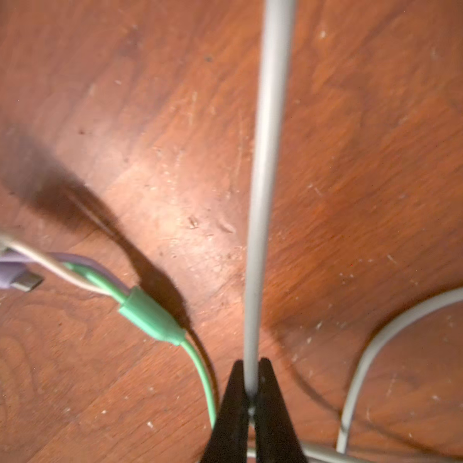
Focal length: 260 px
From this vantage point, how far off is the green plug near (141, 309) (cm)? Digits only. 10.2
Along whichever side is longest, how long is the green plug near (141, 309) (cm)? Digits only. 3.0
